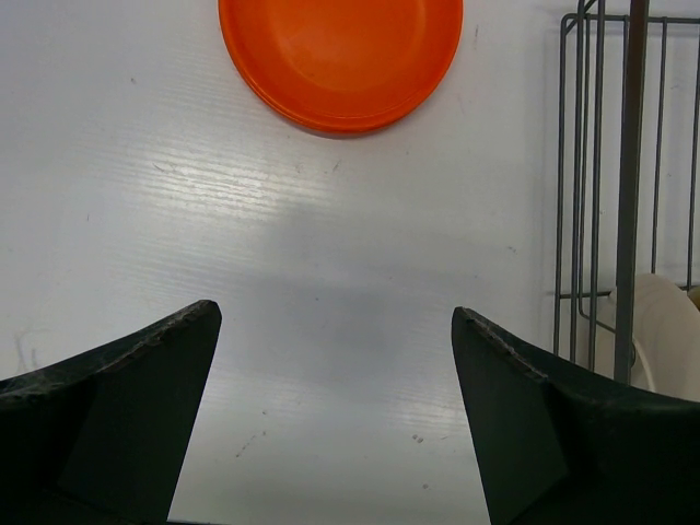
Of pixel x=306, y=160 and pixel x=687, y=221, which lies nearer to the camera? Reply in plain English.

Looking at pixel x=306, y=160 and pixel x=687, y=221, the camera sits closer to pixel x=306, y=160.

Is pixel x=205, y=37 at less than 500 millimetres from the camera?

yes

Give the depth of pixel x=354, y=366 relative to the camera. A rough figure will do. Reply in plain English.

Pixel x=354, y=366 is at a depth of 311 millimetres.

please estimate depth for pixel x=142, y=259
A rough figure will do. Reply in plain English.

Pixel x=142, y=259 is at a depth of 283 millimetres.

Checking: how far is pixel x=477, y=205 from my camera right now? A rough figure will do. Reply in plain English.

Pixel x=477, y=205 lies at roughly 310 millimetres from the camera.

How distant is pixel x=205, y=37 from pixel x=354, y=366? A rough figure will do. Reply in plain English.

The straight-line distance between pixel x=354, y=366 and pixel x=205, y=37 is 243 millimetres.

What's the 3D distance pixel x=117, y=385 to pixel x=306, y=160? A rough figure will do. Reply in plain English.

distance from pixel x=117, y=385 to pixel x=306, y=160 is roughly 225 millimetres

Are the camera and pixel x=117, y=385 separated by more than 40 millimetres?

yes

